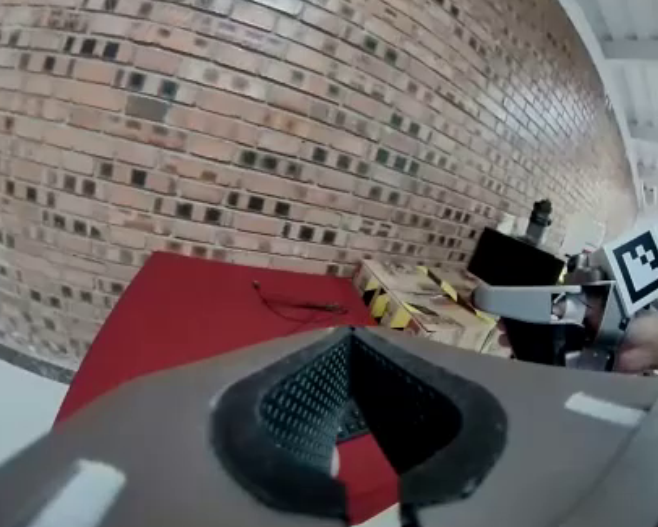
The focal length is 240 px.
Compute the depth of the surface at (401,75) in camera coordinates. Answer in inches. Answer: 23.3in
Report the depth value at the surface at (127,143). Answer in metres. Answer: 0.487m
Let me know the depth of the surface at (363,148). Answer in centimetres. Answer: 68.0cm
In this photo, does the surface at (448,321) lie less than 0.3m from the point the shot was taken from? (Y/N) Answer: N
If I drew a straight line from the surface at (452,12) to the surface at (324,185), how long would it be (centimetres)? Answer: 79.0cm
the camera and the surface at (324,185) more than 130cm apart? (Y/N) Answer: N
